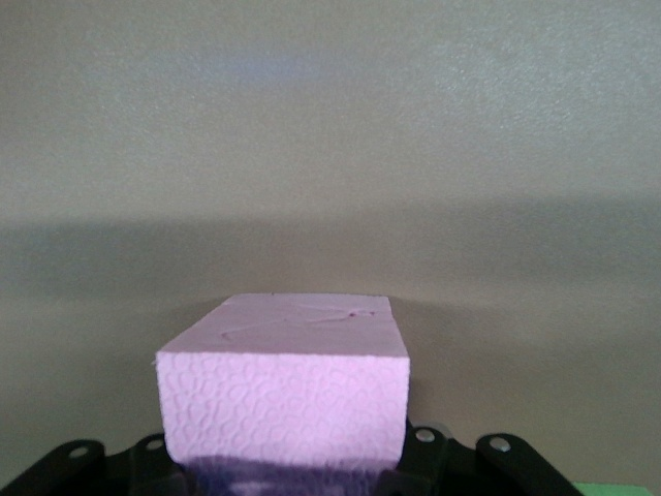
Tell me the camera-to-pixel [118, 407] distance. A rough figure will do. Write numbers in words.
one hundred seventy-two millimetres
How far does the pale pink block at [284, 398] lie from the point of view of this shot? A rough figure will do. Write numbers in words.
ninety-eight millimetres
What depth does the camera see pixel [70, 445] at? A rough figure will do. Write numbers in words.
one hundred eight millimetres
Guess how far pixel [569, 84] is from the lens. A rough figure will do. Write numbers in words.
one hundred thirty-nine millimetres
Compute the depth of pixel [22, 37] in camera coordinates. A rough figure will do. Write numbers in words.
one hundred forty-two millimetres
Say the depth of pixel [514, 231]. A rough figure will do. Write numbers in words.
one hundred fifty-one millimetres
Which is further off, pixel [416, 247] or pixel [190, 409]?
pixel [416, 247]
